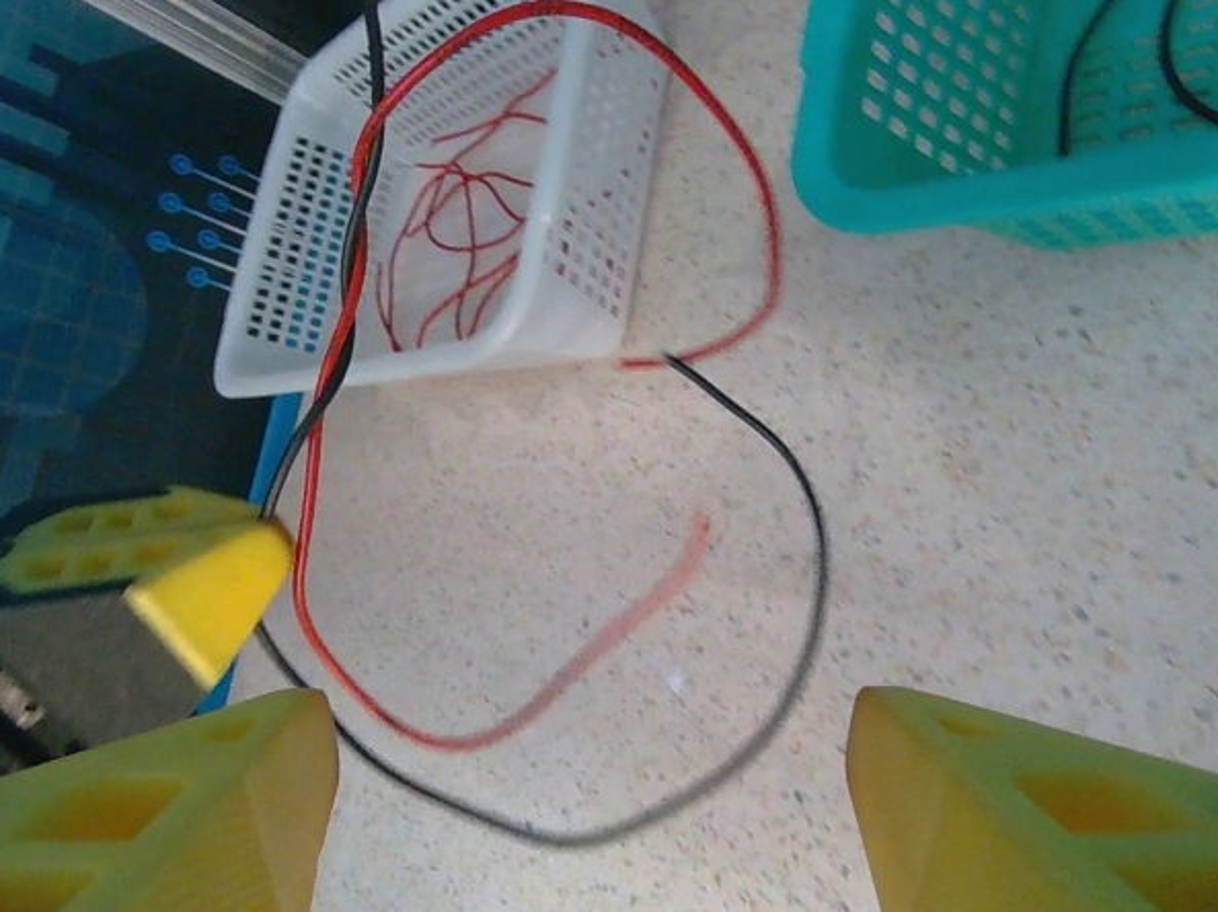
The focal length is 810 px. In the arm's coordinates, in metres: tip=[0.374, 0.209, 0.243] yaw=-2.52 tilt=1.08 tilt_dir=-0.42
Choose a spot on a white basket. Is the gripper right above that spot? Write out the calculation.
White basket: pixel (563, 309)
Where the gripper would land: (1101, 753)
Gap right in the image ≈ -0.161 m
Gap up in the image ≈ 0.196 m
Image right, in the arm's axes = (cos(yaw), sin(yaw)) = (cos(-2.52), sin(-2.52)) = (-0.813, -0.582)
Image up, in the arm's axes = (-sin(yaw), cos(yaw)) = (0.582, -0.813)
Move = gap right · image right + gap up · image up = -0.161 · (-0.813, -0.582) + 0.196 · (0.582, -0.813) = (0.245, -0.066) m
New position = tip + move = (0.374, 0.209) + (0.245, -0.066) = (0.619, 0.143) m
Distance to move = √(0.245² + (-0.066)²) = 0.254 m
Lined up (within 0.02 m)? 0.254 ≥ 0.02, so no
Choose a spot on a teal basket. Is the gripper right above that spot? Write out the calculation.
Teal basket: pixel (941, 31)
Where the gripper would land: (1101, 753)
Gap right in the image ≈ 0.020 m (measured in the arm's xy plane; from this camera angle, the point appears left of the landing spot)
Gap up in the image ≈ 0.234 m
Image right, in the arm's axes = (cos(yaw), sin(yaw)) = (cos(-2.52), sin(-2.52)) = (-0.813, -0.582)
Image up, in the arm's axes = (-sin(yaw), cos(yaw)) = (0.582, -0.813)
Move = gap right · image right + gap up · image up = 0.020 · (-0.813, -0.582) + 0.234 · (0.582, -0.813) = (0.120, -0.202) m
New position = tip + move = (0.374, 0.209) + (0.120, -0.202) = (0.494, 0.007) m
Distance to move = √(0.120² + (-0.202)²) = 0.235 m
Lined up (within 0.02 m)? 0.235 ≥ 0.02, so no
